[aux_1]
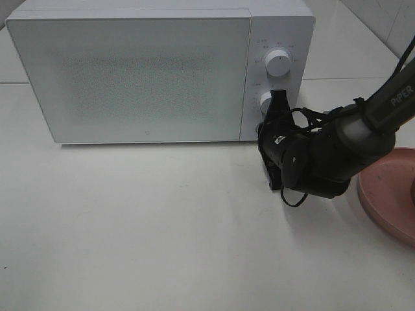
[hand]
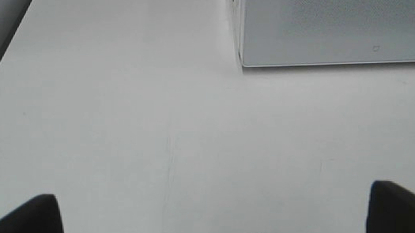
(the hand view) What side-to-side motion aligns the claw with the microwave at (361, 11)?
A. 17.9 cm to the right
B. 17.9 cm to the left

A

